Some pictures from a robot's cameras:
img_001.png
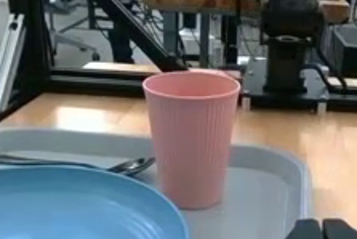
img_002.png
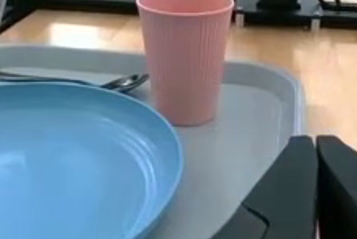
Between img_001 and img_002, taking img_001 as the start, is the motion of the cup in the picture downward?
no
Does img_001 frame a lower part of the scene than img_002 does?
no
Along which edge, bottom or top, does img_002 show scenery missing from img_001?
bottom
